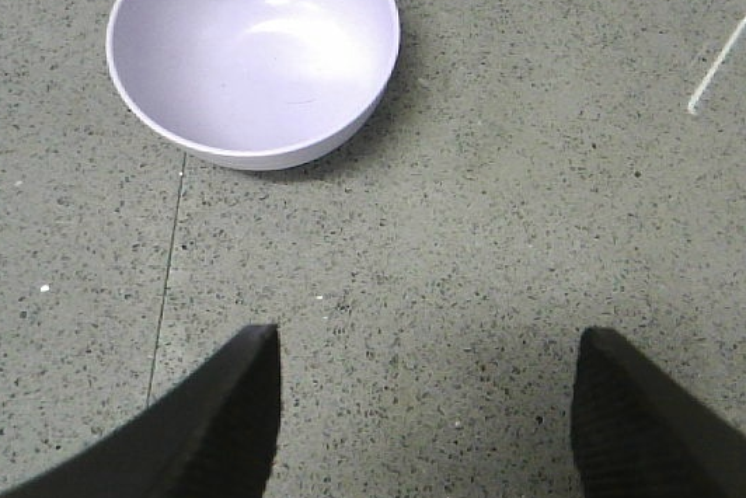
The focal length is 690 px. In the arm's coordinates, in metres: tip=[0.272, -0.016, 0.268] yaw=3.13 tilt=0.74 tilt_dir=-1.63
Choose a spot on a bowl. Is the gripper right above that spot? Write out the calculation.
Bowl: at (254, 32)
Spot straight below the gripper: (400, 435)
Error right in the picture ~ -0.084 m
Error up in the picture ~ 0.203 m
Picture right, in the arm's axes = (cos(yaw), sin(yaw)) = (cos(3.13), sin(3.13)) = (-1.000, 0.012)
Picture up, in the arm's axes = (-sin(yaw), cos(yaw)) = (-0.012, -1.000)
Move = error right * picture right + error up * picture up = -0.084 * (-1.000, 0.012) + 0.203 * (-0.012, -1.000) = (0.082, -0.204) m
Target = tip + move = (0.272, -0.016) + (0.082, -0.204) = (0.354, -0.220) m
Distance to move = sqrt(0.082**2 + (-0.204)**2) = 0.220 m
Lined up (within 0.02 m)? 0.220 >= 0.02, so no
